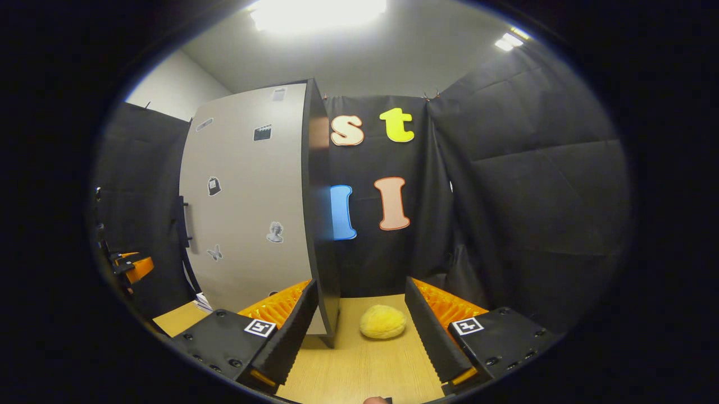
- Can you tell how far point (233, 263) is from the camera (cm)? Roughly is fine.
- Somewhere near 28cm.
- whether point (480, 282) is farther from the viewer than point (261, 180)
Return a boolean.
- true
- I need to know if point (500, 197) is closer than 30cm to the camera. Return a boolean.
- false
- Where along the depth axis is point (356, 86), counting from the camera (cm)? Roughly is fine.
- Point (356, 86) sits about 96cm away.
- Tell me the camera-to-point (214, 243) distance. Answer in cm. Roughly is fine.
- The camera is 27cm from point (214, 243).
